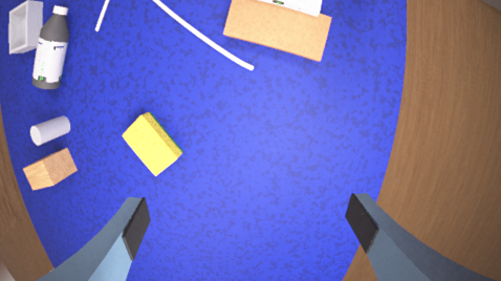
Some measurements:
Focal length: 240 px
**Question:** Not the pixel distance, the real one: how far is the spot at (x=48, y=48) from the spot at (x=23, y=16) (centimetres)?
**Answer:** 21.9

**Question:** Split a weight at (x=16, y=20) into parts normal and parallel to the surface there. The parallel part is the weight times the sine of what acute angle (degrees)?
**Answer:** 88

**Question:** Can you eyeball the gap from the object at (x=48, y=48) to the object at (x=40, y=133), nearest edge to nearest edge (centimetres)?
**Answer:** 6.7

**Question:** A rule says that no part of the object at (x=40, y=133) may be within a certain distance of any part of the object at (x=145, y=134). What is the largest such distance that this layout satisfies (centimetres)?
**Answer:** 16.9

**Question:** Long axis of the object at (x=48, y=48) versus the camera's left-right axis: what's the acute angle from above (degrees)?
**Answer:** 67

